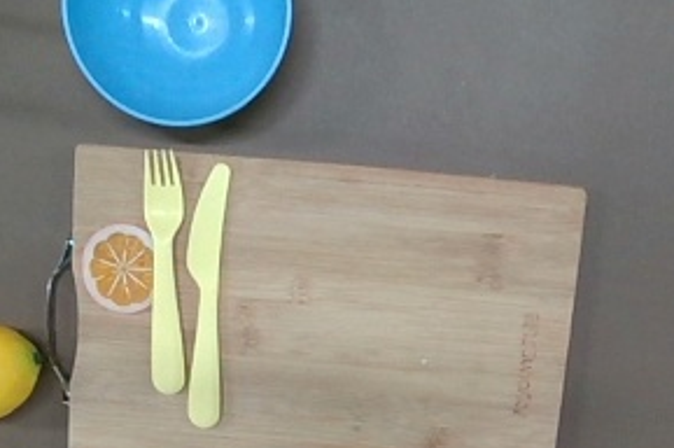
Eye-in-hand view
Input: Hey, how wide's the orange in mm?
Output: About 46 millimeters
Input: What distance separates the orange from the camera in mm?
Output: About 585 millimeters
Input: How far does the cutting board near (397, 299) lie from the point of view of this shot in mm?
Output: About 590 millimeters
